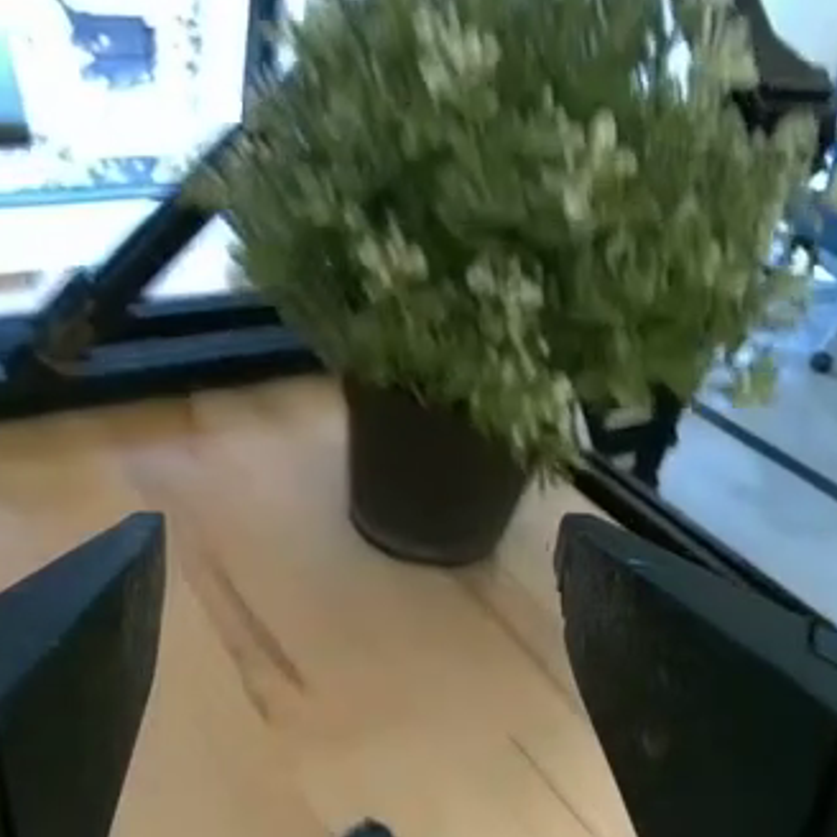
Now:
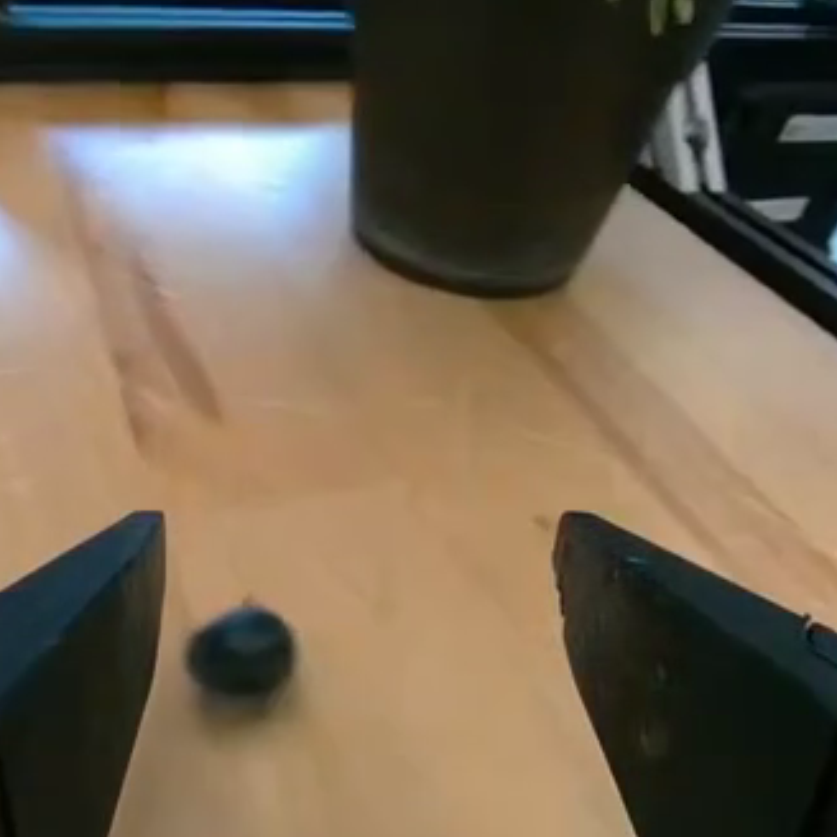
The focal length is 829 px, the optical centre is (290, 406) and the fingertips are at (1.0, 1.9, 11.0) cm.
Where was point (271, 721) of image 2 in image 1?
out of view
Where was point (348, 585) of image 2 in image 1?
[413, 801]
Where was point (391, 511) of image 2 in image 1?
[427, 747]
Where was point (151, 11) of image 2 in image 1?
[179, 343]
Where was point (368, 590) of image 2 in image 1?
[427, 809]
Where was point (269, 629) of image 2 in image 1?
[380, 834]
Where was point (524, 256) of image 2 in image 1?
[470, 543]
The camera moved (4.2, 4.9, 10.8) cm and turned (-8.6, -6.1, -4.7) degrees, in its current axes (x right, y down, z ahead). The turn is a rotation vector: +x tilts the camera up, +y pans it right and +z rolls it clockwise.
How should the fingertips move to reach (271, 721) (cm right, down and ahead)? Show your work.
Match in image 1: out of view, so can't triangulate
Depth by eye ≈ 11.9 cm
Right of the camera = (x - centre x) × depth / focal length = (271 - 290) × 11.9 / 829 = -0.3 cm
Down from the camera = (y - centre y) × depth / focal length = (721 - 406) × 11.9 / 829 = 4.5 cm
From the fingertips = (right, down, depth) - fingertips = (-0.3, 4.5, 11.9) - (1.0, 1.9, 11.0) = (-1.3, 2.6, 0.9) cm
Between the fingers? no
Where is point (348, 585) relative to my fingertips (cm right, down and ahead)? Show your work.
Match in image 1: (413, 801)
Lens distortion: small
Without the rotation = (413, 801) rotated by (8.6, 6.1, 4.7) degrees = (468, 675)
Shift in x = 468 - 348 = 120 px
Pixels from centre = 468 - 290 = 178 px
Depth = (focal length × move right - pixels from centre × move ahead) / shift = (829 × 4.2 - 178 × 10.8) / 120 = (3481.8 - 1922.4) / 120 = 1559.4 / 120 = 13.0 cm
Right of the camera = (x - centre x) × depth / focal length = (348 - 290) × 13.0 / 829 = 0.9 cm
Down from the camera = (y - centre y) × depth / focal length = (585 - 406) × 13.0 / 829 = 2.8 cm
From the fingertips = (right, down, depth) - fingertips = (0.9, 2.8, 13.0) - (1.0, 1.9, 11.0) = (-0.1, 0.9, 2.0) cm
Between the fingers? no
